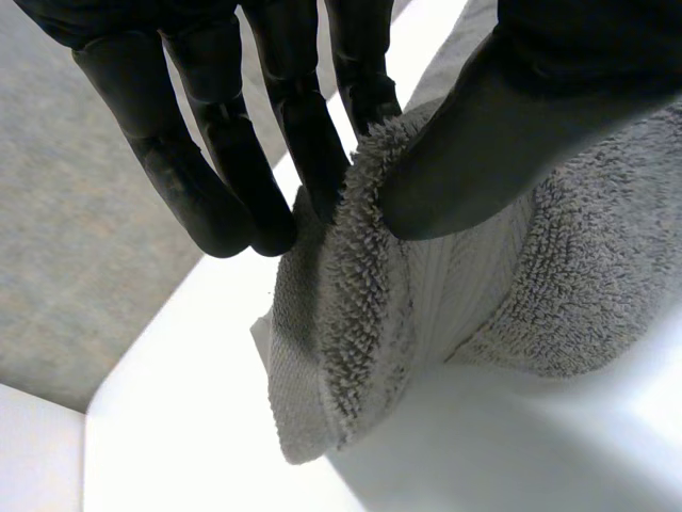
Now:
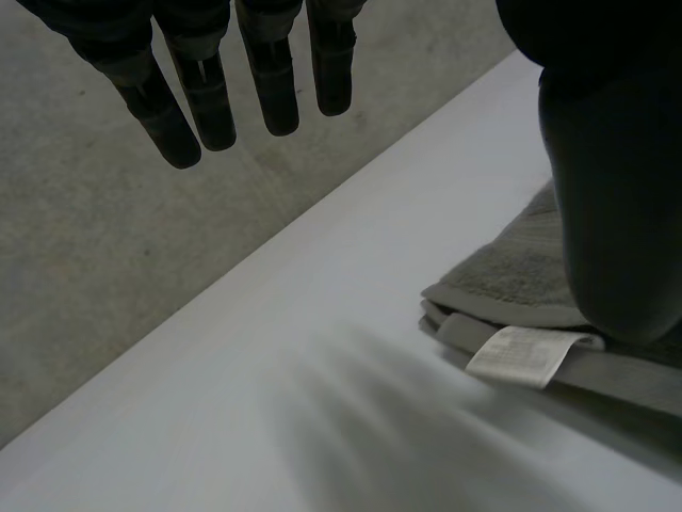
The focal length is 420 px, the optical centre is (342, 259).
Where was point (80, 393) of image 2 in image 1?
[148, 330]
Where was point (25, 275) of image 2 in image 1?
[68, 237]
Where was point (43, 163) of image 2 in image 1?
[51, 125]
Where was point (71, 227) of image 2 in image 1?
[96, 183]
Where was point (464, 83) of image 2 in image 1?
out of view
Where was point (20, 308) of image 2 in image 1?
[74, 267]
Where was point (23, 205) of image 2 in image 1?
[46, 170]
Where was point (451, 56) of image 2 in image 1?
out of view
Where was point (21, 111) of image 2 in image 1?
[13, 75]
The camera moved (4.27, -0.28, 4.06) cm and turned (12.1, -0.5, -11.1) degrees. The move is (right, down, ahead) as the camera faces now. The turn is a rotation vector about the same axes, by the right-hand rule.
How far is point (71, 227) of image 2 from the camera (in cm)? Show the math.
In image 1: (96, 183)
Lens distortion: small
Corrected for the turn = (96, 183) rotated by (-12.1, 0.5, 11.1) degrees = (118, 228)
Disparity in x = 118 - 71 = 47 px
Pixels from centre = 118 - 342 = -224 px
Depth = (focal length * move right - pixels from centre * move ahead) / disparity = (420 * 4.27 - (-224) * 4.06) / 47 = (1793.4 - (-909.44)) / 47 = 2702.84 / 47 = 57.5 cm
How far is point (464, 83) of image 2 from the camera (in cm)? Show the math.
In image 1: out of view, so can't triangulate
Depth ~ 83.2 cm
